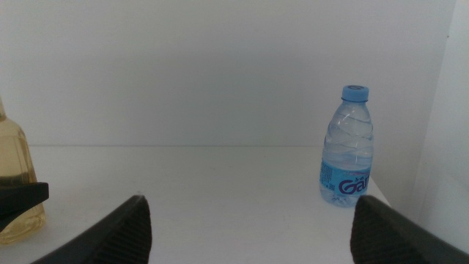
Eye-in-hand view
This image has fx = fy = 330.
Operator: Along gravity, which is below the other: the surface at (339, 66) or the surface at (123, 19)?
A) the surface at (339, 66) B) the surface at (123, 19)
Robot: A
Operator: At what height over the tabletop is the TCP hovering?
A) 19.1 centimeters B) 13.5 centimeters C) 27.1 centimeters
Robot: A
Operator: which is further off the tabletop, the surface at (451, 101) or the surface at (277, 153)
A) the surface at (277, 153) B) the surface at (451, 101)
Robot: B
